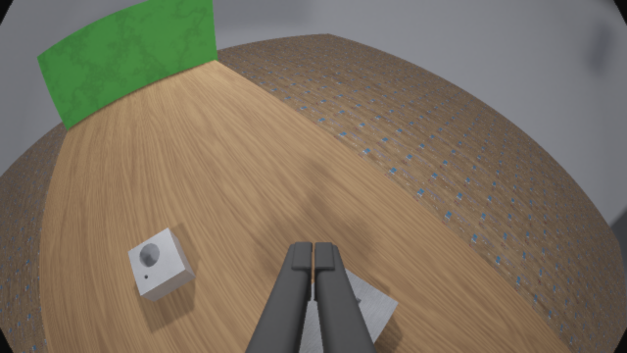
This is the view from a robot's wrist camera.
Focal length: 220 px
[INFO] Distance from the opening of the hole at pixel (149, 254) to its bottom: 0.7 inches
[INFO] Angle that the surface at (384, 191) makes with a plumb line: 90 deg
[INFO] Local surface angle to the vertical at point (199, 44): 0 deg
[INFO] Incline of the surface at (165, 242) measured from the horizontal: 0 deg
